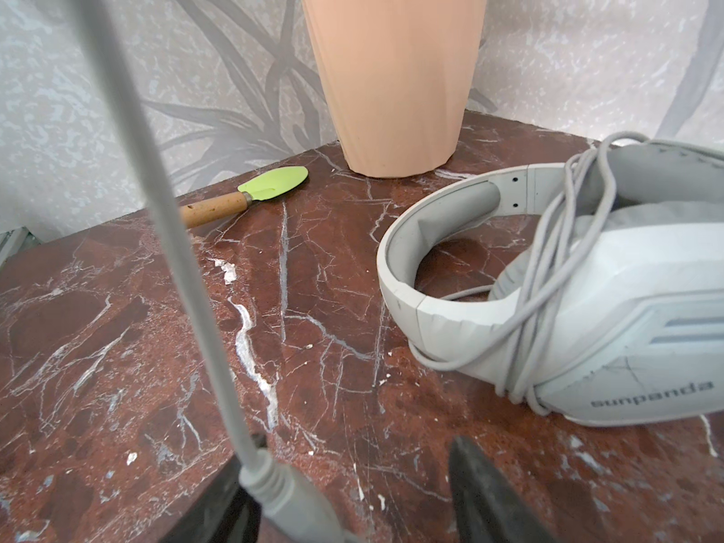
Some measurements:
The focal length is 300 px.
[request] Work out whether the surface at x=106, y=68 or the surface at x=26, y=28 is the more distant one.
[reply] surface at x=26, y=28
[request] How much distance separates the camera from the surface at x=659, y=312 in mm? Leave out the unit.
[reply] 109
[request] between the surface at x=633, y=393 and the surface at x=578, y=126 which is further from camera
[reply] surface at x=578, y=126
